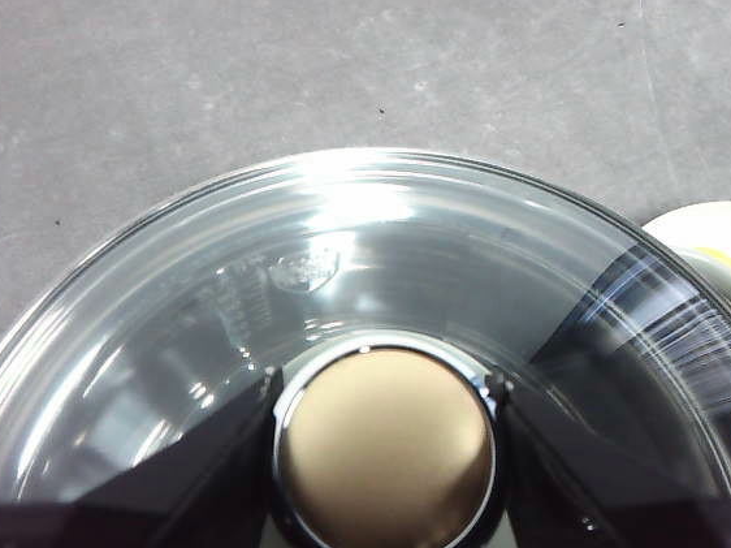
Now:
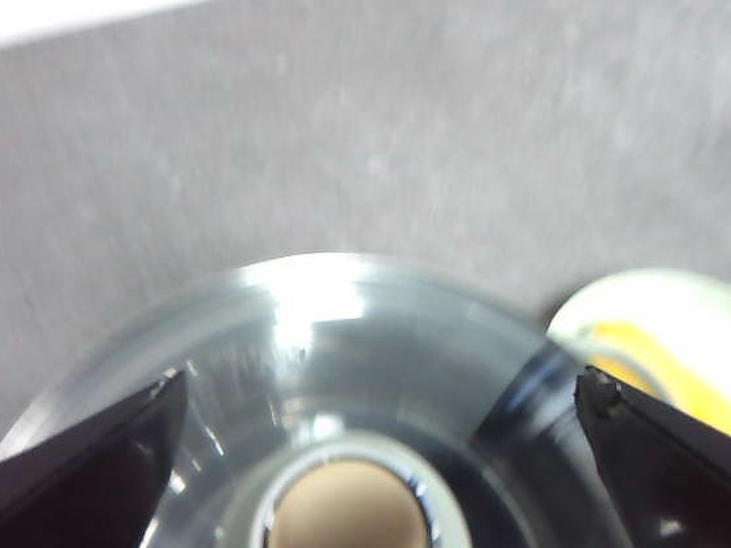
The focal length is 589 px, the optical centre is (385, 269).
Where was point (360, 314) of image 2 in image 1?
[407, 214]
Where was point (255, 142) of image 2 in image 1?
[292, 62]
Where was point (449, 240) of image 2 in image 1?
[502, 166]
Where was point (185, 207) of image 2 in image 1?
[218, 128]
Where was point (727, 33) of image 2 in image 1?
out of view
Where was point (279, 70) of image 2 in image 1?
out of view
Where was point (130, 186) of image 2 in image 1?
[161, 107]
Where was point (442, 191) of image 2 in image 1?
[495, 115]
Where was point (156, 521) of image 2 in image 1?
[178, 434]
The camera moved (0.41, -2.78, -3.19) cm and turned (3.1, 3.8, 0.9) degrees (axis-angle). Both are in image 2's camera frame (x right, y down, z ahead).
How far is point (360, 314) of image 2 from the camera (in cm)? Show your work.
Match in image 1: (407, 214)
Lens distortion: small
Without the rotation = (407, 214) rotated by (-3.1, -3.8, -0.9) degrees = (367, 246)
Parallax in y = 246 - 314 = -68 px
Pixels from centre = 246 - 269 = -23 px
Depth = (focal length × move down - pixels from centre × move ahead) / parallax = (589 × (-2.78) - (-23) × (-3.19)) / (-68) = (-1637.42 - 73.37) / (-68) = -1710.79 / (-68) = 25.2 cm
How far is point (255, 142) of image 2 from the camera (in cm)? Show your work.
Match in image 1: (292, 62)
Lens distortion: small
Without the rotation = (292, 62) rotated by (-3.1, -3.8, -0.9) degrees = (250, 97)
Parallax in y = 97 - 142 = -45 px
Pixels from centre = 97 - 269 = -172 px
Depth = (focal length × move down - pixels from centre × move ahead) / parallax = (589 × (-2.78) - (-172) × (-3.19)) / (-45) = (-1637.42 - 548.68) / (-45) = -2186.1 / (-45) = 48.6 cm
